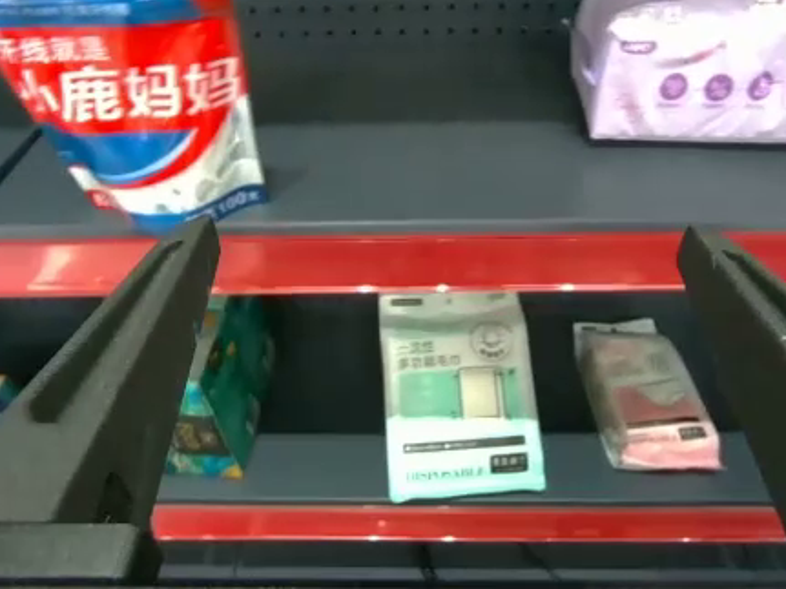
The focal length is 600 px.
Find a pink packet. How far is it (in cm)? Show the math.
Position in the image: (646, 398)
Opposite edges: (594, 413), (691, 382)
Span in the image = √((691 - 594)² + (413 - 382)²) = 102 px
Physical span ≈ 12.8 cm
Distance from the camera = focal length · physical span / span in the image = 600 · 12.8 / 102 = 75.3 cm
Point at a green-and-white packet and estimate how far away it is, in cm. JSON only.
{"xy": [458, 396], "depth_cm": 71.5}
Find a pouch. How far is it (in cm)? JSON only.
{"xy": [117, 86], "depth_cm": 35.1}
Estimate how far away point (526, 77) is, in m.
0.56
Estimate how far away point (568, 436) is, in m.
0.74
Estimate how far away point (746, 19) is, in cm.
39.7
